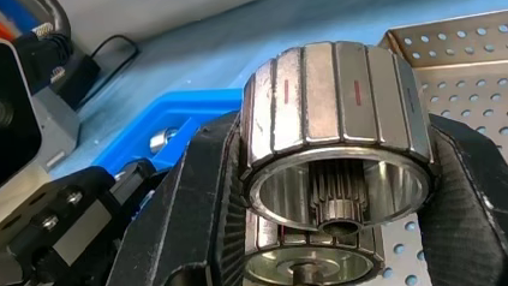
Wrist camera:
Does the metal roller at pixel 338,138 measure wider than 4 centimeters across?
No.
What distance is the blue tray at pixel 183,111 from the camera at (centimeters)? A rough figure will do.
47
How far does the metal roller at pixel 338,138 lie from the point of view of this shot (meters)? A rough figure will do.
0.07
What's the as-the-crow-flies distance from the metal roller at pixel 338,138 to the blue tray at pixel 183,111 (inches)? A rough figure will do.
16
